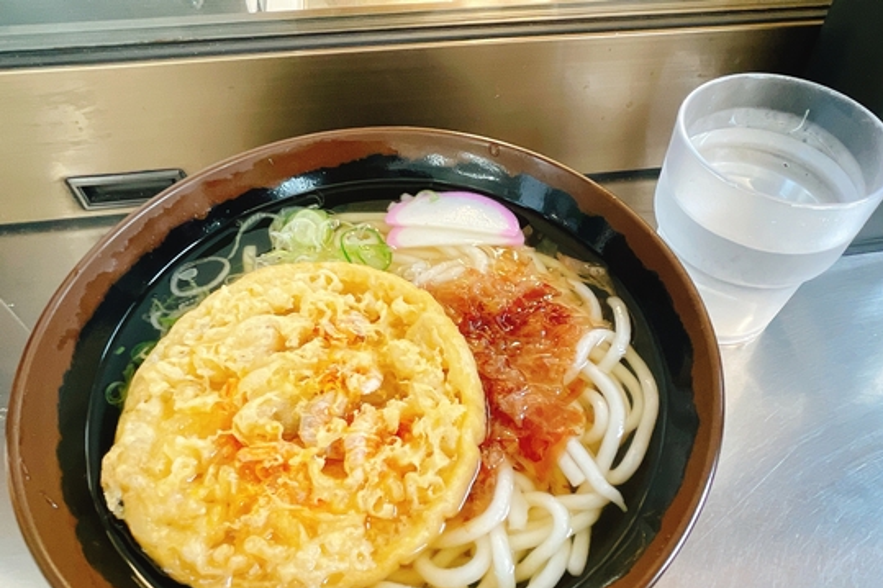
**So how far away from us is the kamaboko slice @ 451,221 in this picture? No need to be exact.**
In this image, the depth of the kamaboko slice @ 451,221 is roughly 30cm.

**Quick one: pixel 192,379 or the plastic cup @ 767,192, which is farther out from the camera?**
Of the plastic cup @ 767,192 and pixel 192,379, the camera is farther from the plastic cup @ 767,192.

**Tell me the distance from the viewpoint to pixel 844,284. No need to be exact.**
From the viewpoint of this photo, pixel 844,284 is 35cm away.

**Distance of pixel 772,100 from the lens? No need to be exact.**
Looking through the camera, pixel 772,100 is about 30cm away.

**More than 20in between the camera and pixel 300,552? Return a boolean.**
false

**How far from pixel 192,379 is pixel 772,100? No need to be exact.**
The distance of pixel 772,100 from pixel 192,379 is about 21cm.

